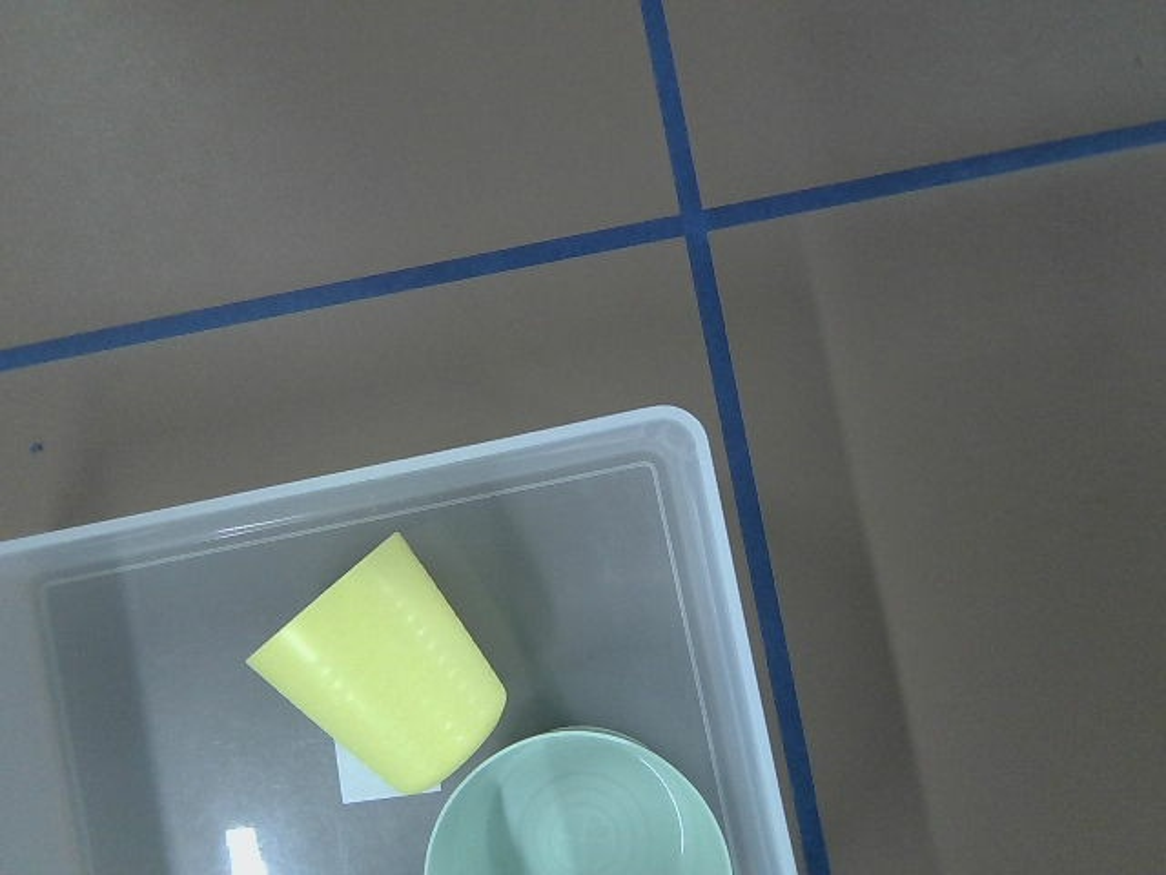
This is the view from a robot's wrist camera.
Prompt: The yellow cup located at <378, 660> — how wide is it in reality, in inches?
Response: approx. 3.5 in

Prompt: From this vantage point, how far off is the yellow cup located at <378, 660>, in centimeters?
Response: approx. 32.1 cm

